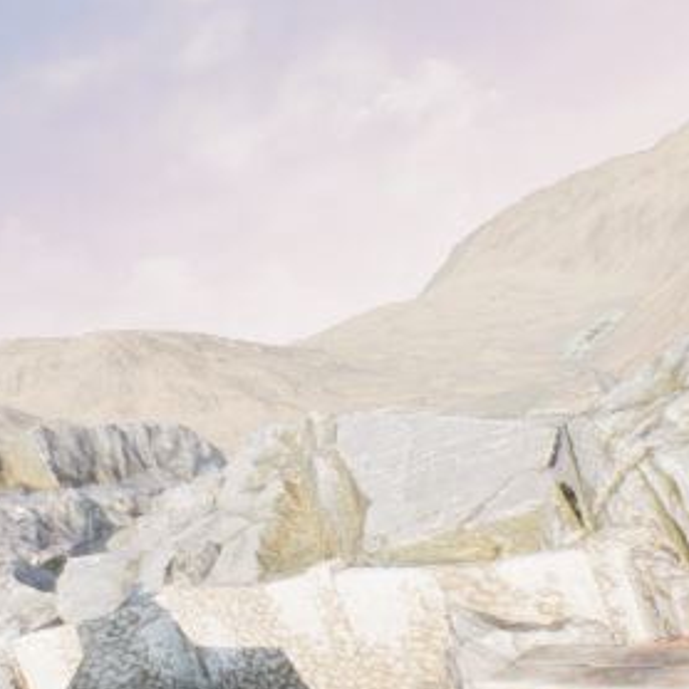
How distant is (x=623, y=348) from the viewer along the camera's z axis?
81718 millimetres

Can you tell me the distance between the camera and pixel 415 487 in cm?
1960

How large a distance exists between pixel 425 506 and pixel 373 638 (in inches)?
169

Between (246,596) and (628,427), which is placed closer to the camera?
(628,427)

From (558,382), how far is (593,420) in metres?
63.2

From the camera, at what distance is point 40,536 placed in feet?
110

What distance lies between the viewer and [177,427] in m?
51.5

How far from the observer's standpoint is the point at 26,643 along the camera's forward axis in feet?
68.7

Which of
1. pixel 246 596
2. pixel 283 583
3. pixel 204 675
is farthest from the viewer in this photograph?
pixel 204 675

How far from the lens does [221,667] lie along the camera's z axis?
19.1m

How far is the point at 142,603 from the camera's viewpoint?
20.4 m

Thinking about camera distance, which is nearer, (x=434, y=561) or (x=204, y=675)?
(x=434, y=561)

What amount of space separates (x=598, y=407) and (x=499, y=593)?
12.3ft

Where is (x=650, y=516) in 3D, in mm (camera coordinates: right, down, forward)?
(4372, 2598, 11773)

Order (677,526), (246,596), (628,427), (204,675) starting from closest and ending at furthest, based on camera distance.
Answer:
(677,526)
(628,427)
(246,596)
(204,675)

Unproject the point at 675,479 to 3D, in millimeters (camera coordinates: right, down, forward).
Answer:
(4495, 1971, 11326)

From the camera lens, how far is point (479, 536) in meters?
16.4

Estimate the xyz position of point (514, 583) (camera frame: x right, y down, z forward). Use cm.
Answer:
(260, 379, 1223)

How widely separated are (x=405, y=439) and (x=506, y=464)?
494 centimetres

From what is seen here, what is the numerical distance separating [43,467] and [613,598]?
3647 centimetres

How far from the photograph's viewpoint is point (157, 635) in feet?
66.6

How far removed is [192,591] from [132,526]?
19.9m
